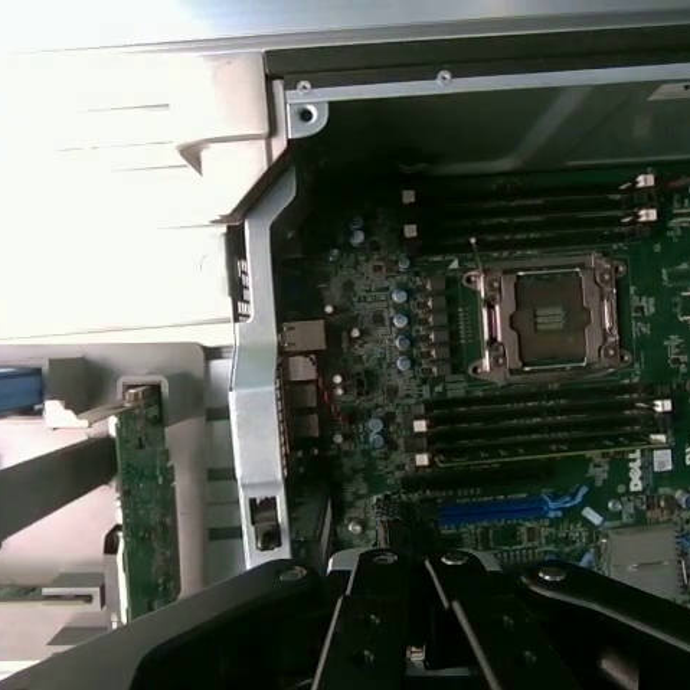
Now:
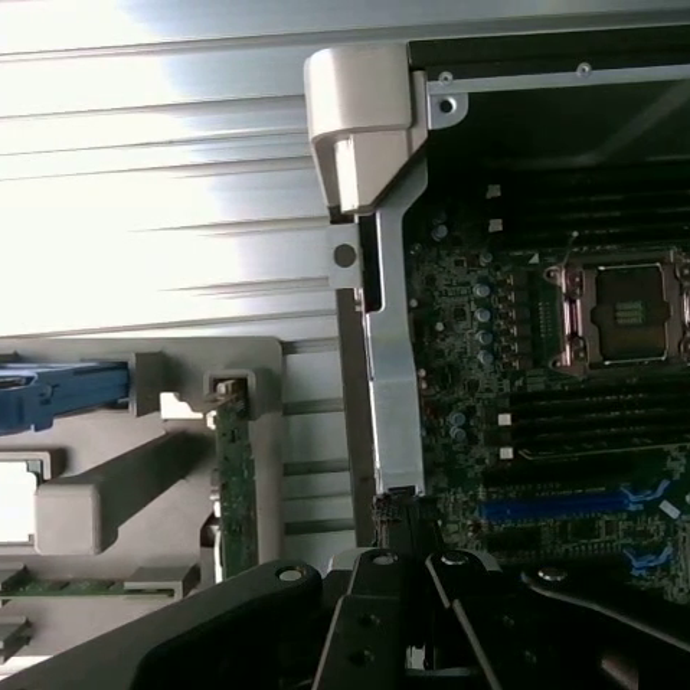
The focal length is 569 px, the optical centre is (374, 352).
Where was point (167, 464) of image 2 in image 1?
[83, 470]
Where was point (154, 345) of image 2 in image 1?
[80, 350]
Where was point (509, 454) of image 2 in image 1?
[424, 460]
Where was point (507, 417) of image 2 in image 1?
[423, 423]
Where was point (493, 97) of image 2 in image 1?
[357, 105]
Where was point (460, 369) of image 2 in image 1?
[379, 375]
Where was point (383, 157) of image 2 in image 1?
[243, 167]
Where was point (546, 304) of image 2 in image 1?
[466, 310]
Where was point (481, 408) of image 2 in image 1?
[401, 414]
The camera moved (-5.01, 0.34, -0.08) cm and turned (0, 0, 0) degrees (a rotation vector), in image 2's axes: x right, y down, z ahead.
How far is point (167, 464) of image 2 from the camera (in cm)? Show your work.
Match in image 1: (83, 470)
Lens distortion: small
Corrected for the turn = (83, 470) rotated by (0, 0, 0) degrees = (83, 470)
Shift in x = 83 − 167 = -84 px
Pixels from centre = 83 − 374 = -291 px
Depth = (focal length × move right − pixels from centre × move ahead) / shift = (569 × (-5.01) − (-291) × (-0.08)) / (-84) = (-2850.69 − 23.28) / (-84) = -2873.97 / (-84) = 34.2 cm
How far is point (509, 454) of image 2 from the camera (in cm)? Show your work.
Match in image 1: (424, 460)
Lens distortion: small
Corrected for the turn = (424, 460) rotated by (0, 0, 0) degrees = (424, 460)
Shift in x = 424 − 509 = -85 px
Pixels from centre = 424 − 374 = 50 px
Depth = (focal length × move right − pixels from centre × move ahead) / shift = (569 × (-5.01) − 50 × (-0.08)) / (-85) = (-2850.69 − (-4)) / (-85) = -2846.69 / (-85) = 33.5 cm
